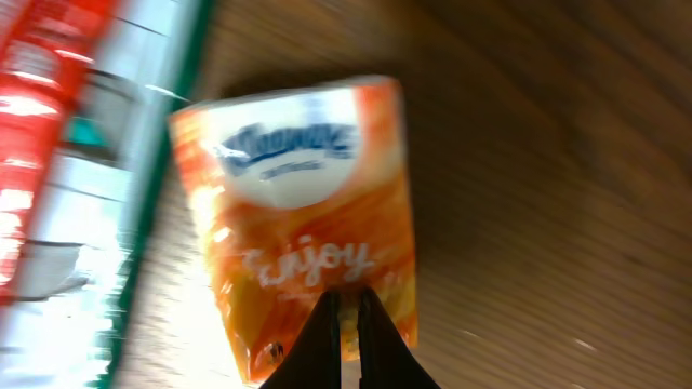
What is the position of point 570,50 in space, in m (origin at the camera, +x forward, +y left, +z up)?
(0.111, -0.072, 0.046)

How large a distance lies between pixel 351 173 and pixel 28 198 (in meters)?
0.085

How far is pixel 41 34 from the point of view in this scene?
3.30 inches

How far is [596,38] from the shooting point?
11.1 cm

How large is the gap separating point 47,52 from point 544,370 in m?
0.183

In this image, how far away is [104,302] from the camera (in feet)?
0.341

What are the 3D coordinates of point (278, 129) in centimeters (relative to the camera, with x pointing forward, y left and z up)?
(8.4, 1.5, 1.5)

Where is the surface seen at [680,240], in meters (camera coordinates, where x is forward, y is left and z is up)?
(0.124, -0.120, -0.017)

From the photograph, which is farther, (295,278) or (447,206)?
(447,206)

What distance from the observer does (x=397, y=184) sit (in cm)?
9.1

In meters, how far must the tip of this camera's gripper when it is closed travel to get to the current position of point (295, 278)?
0.019

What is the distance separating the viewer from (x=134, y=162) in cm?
9.7

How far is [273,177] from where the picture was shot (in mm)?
86

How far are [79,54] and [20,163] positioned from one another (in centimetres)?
3.2

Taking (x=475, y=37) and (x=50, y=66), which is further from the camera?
(x=475, y=37)

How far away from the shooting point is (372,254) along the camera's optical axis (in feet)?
0.298

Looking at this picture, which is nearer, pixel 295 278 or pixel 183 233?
pixel 295 278

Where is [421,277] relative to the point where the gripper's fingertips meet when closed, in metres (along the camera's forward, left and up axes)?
(0.025, -0.027, 0.006)

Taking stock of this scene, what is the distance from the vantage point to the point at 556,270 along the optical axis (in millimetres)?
122

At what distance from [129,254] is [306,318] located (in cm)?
5.7

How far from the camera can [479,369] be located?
0.127 meters

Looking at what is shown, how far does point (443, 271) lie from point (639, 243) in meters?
0.071

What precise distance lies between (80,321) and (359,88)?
0.106 metres

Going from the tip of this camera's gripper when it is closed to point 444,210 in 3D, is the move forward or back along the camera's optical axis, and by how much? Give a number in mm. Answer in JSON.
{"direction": "forward", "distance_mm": 21}

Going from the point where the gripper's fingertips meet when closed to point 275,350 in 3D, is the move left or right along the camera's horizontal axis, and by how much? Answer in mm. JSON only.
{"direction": "left", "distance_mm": 17}
